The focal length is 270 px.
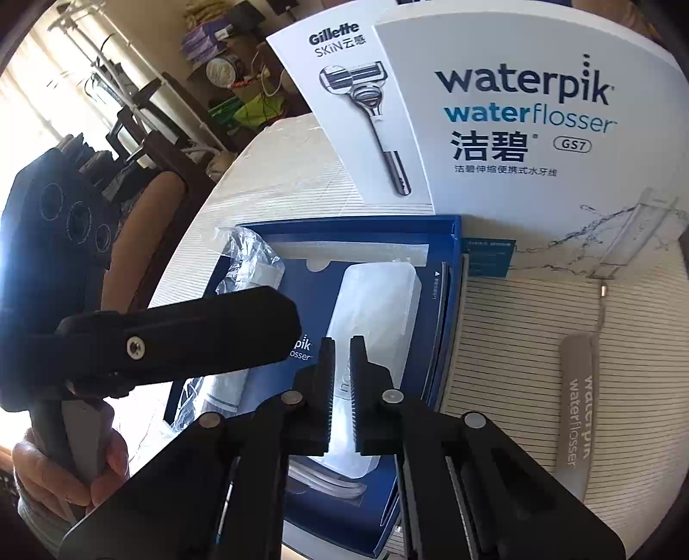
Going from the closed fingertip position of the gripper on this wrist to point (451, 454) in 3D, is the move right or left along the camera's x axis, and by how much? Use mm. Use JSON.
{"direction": "right", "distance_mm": 31}

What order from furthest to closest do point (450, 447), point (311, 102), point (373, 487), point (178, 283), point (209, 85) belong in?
point (209, 85) > point (178, 283) > point (311, 102) > point (373, 487) > point (450, 447)

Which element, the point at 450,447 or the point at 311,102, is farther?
the point at 311,102

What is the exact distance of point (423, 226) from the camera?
16.8 cm

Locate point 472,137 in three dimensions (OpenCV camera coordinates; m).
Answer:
(0.058, -0.064, 0.096)

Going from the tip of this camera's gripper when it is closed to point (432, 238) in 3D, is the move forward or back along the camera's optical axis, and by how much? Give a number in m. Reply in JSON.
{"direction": "forward", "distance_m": 0.040}

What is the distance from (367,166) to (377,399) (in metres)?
0.20

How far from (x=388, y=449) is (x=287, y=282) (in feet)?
0.50

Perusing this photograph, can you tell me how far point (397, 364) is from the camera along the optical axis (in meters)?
0.14

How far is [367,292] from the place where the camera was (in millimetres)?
157

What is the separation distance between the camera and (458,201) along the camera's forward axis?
13.7 cm

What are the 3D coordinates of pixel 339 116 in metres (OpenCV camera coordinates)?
(-0.001, -0.128, 0.181)

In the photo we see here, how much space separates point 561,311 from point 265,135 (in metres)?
0.66

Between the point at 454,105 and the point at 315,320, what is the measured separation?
14.8 cm

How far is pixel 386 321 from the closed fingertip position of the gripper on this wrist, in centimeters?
3.2

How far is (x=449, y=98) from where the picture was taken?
8.2cm

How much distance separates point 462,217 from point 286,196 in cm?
29.6

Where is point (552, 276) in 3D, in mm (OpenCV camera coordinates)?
(177, -4, 174)

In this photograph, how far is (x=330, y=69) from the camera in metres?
0.14

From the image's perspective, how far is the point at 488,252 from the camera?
17.4 cm

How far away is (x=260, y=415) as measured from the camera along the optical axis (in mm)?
68

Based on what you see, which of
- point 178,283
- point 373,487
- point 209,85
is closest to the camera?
point 373,487

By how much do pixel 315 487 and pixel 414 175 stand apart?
9.96 inches

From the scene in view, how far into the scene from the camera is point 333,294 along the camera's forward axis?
0.18 meters

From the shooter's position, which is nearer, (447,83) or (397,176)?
(447,83)

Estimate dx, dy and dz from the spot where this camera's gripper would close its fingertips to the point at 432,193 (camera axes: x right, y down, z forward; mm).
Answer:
(49, -85, 7)

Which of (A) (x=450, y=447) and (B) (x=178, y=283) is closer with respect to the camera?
(A) (x=450, y=447)
